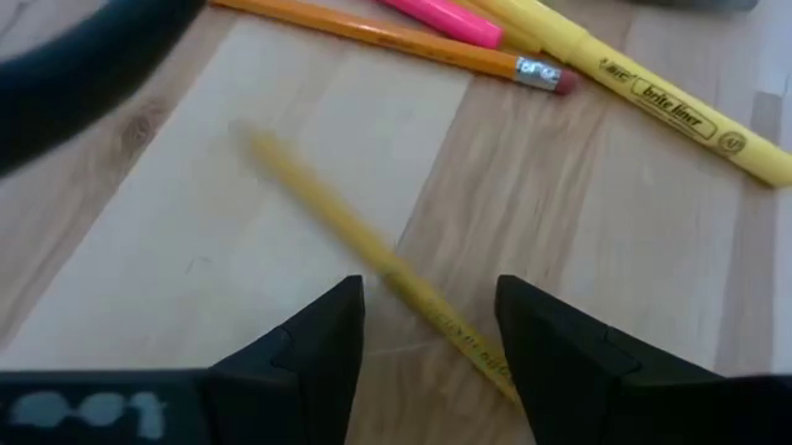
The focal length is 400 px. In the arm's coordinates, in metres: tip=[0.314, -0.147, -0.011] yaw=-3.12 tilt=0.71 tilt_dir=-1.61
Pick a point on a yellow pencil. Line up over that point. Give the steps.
Yellow pencil: at (373, 252)
Going straight down, the gripper lands at: (434, 298)
Error right in the picture ~ -0.018 m
Error up in the picture ~ 0.013 m
Picture right, in the arm's axes = (cos(yaw), sin(yaw)) = (cos(-3.12), sin(-3.12)) = (-1.000, -0.022)
Picture up, in the arm's axes = (-sin(yaw), cos(yaw)) = (0.022, -1.000)
Move = error right * picture right + error up * picture up = -0.018 * (-1.000, -0.022) + 0.013 * (0.022, -1.000) = (0.018, -0.013) m
Target = tip + move = (0.314, -0.147) + (0.018, -0.013) = (0.332, -0.160) m
Length of the move = sqrt(0.018**2 + (-0.013)**2) = 0.022 m
Lined up to begin with (within 0.02 m)? 0.022 >= 0.02, so no
